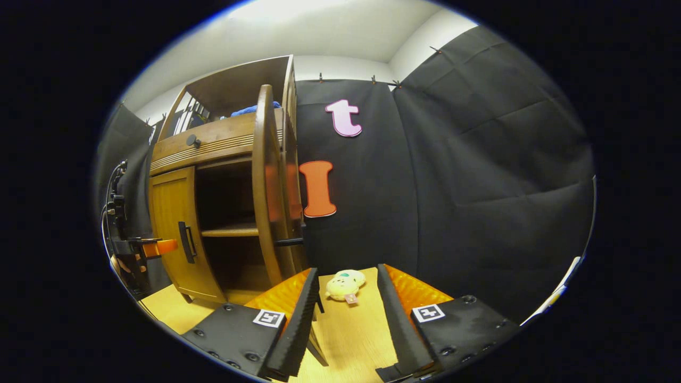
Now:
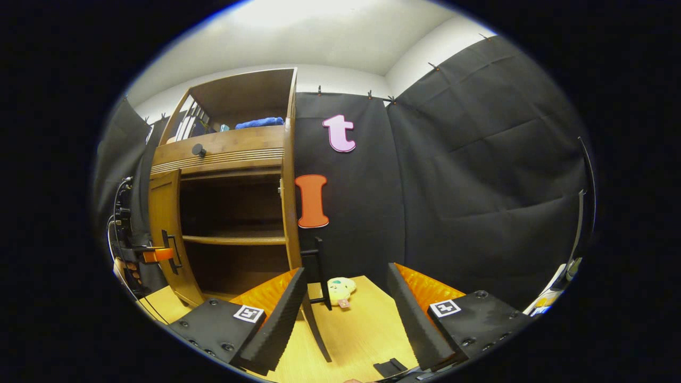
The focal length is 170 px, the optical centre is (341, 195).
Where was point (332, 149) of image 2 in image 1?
[337, 134]
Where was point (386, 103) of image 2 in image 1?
[391, 87]
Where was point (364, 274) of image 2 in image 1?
[375, 265]
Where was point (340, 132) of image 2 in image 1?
[344, 116]
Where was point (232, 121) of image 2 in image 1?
[230, 112]
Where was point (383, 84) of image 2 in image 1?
[387, 71]
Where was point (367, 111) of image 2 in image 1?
[372, 96]
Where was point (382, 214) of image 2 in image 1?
[393, 201]
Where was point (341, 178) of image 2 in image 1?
[348, 164]
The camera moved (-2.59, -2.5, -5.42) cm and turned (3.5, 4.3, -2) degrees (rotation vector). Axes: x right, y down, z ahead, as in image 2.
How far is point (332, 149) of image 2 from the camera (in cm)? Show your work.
In image 1: (337, 134)
Lens distortion: too large to triangulate
Depth ≈ 103.8 cm
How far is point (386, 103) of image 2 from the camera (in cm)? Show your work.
In image 1: (391, 87)
Lens distortion: too large to triangulate
Depth ≈ 129.9 cm
